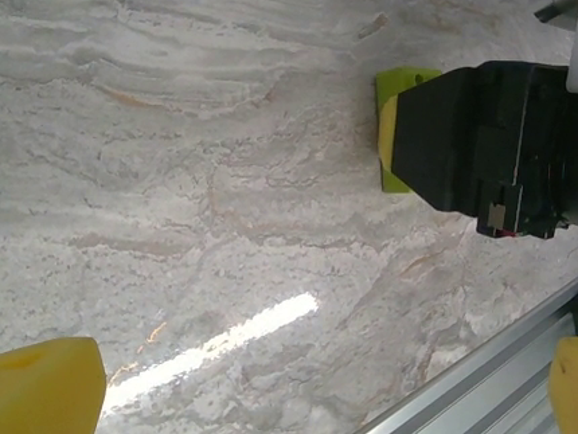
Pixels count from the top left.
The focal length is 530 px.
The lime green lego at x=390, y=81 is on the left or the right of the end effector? right
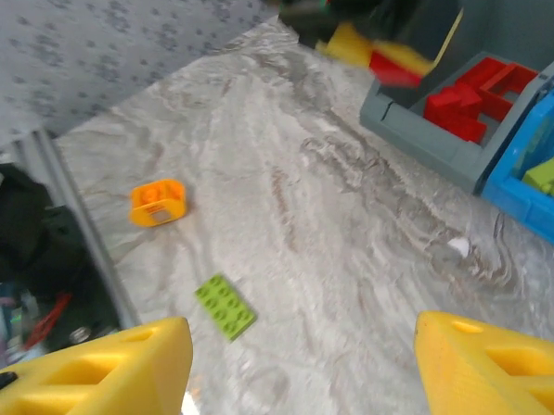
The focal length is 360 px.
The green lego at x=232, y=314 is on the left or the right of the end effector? left
